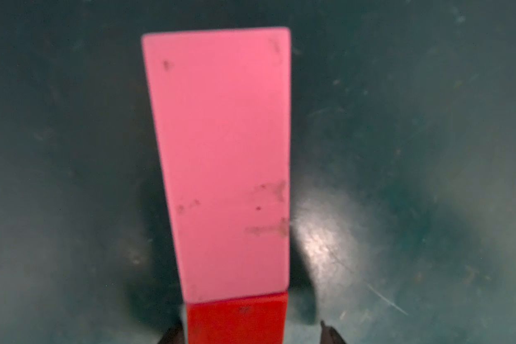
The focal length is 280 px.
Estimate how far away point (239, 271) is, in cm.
6.9
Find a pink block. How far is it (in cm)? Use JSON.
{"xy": [211, 218], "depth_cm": 6.3}
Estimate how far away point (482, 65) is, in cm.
7.1
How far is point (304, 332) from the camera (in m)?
0.10
